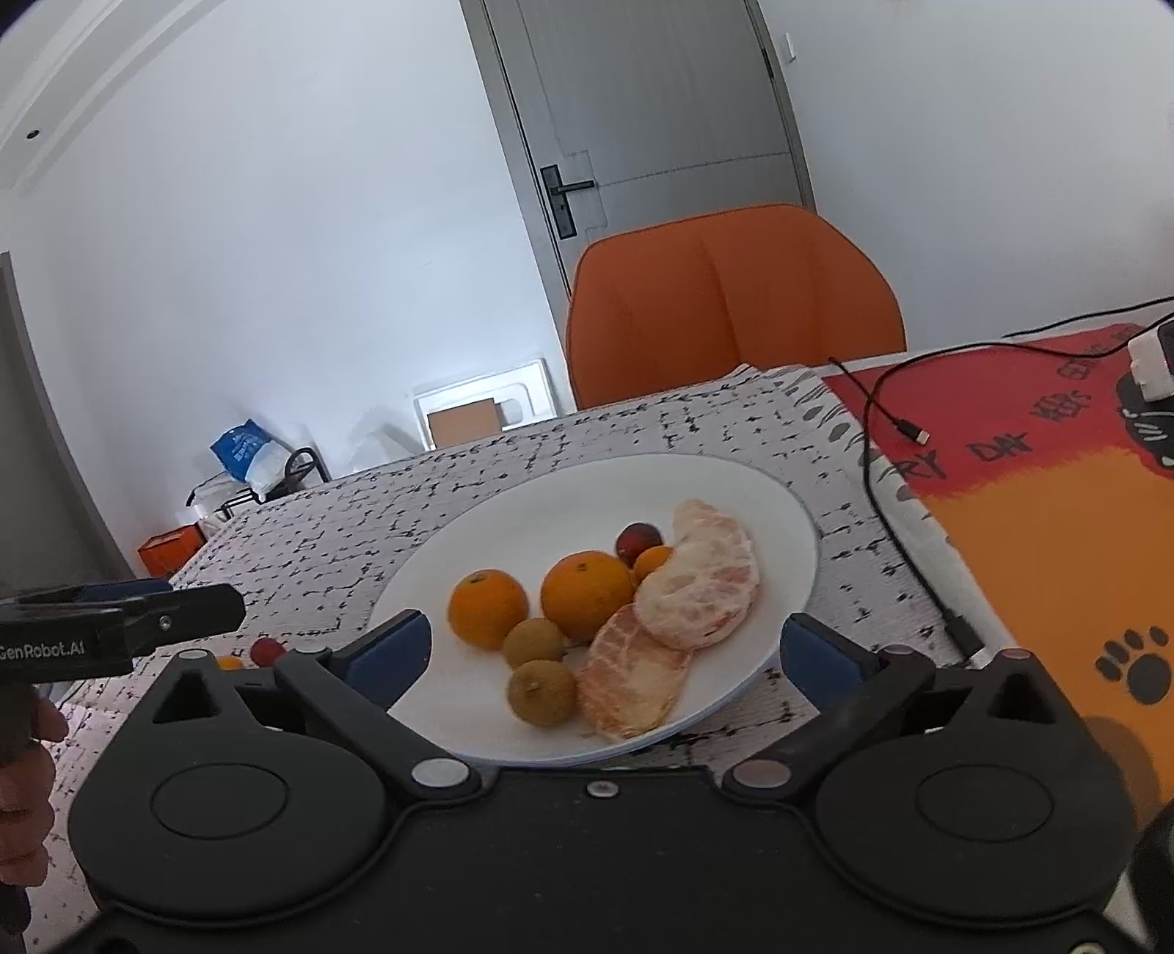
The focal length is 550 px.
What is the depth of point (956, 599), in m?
0.185
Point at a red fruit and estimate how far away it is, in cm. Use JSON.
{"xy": [637, 538], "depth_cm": 26.0}
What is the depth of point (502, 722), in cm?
20.0
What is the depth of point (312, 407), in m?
1.790
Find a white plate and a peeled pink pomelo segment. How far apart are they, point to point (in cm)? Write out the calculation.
White plate: at (577, 508), depth ≈ 31.0 cm
Peeled pink pomelo segment: at (695, 601), depth ≈ 20.6 cm
Gap across the image ≈ 5.9 cm
Depth gap = 31.0 - 20.6 = 10.4 cm
Straight-line distance = sqrt(gap across the image^2 + depth gap^2) = sqrt(5.9^2 + 10.4^2) = 12.0 cm
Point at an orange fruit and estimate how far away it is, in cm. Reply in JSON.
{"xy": [486, 604], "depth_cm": 23.7}
